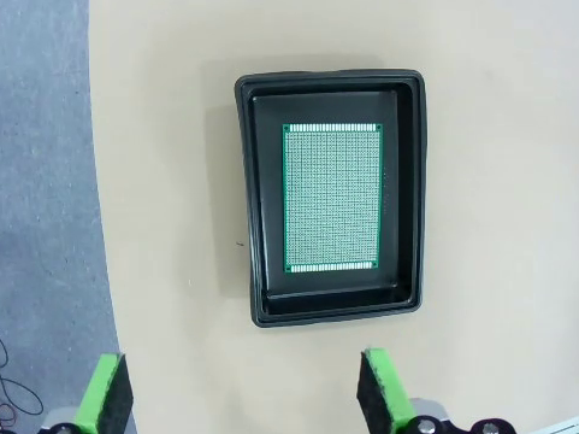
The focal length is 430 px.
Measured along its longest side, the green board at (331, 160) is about 11.9 cm.
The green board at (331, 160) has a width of 7.9 cm.
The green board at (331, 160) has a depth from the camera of 32.9 cm.
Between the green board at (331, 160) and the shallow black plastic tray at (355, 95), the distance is 5.4 cm.
